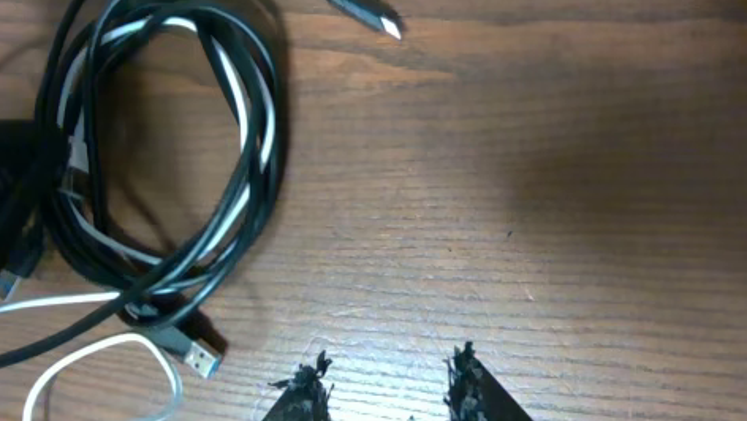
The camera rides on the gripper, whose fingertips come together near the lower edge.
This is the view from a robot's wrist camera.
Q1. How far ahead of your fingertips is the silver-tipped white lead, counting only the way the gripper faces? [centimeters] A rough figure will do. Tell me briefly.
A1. The silver-tipped white lead is 14 centimetres ahead.

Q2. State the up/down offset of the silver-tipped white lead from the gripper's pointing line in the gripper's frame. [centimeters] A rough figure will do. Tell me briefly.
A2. Go 6 centimetres up.

